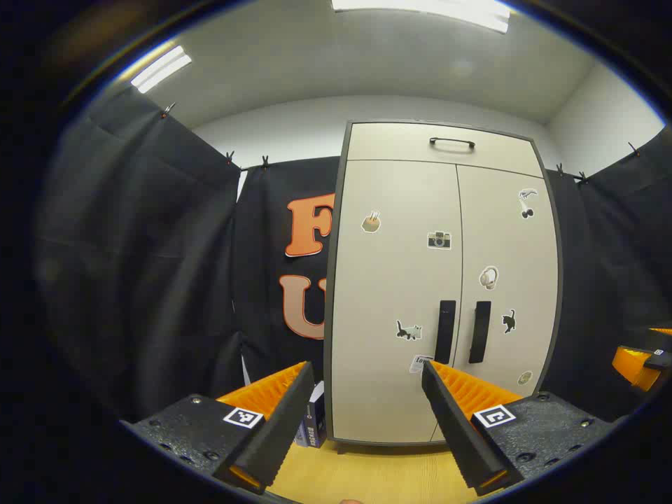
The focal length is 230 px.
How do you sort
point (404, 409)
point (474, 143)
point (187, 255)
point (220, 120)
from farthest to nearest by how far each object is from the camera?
1. point (220, 120)
2. point (187, 255)
3. point (474, 143)
4. point (404, 409)

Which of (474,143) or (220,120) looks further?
(220,120)

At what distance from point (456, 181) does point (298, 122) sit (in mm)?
1857

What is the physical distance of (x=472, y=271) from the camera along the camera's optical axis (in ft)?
1.25

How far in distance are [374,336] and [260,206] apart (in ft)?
3.13

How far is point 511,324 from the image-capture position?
339mm

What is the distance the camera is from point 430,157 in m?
0.44

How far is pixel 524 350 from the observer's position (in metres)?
0.32

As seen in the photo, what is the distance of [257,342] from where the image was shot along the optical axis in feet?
3.30

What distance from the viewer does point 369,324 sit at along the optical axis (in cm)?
41.2

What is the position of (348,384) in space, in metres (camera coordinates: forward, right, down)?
(0.403, 0.015, 0.322)

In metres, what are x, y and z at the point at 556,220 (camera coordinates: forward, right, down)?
(0.332, 0.518, -0.091)

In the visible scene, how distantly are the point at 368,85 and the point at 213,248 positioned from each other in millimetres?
2106

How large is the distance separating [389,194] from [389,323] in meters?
0.30

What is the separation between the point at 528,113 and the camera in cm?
126.7

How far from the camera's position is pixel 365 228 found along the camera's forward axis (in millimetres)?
446

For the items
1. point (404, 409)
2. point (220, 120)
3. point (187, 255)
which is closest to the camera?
point (404, 409)

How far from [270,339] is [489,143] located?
1259 mm

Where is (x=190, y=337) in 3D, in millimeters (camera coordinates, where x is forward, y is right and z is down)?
(713, -609, 382)

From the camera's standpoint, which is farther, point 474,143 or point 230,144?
point 230,144

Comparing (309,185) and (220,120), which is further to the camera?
(220,120)

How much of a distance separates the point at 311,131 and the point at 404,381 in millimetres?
1991

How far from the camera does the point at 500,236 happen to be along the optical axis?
0.37 meters
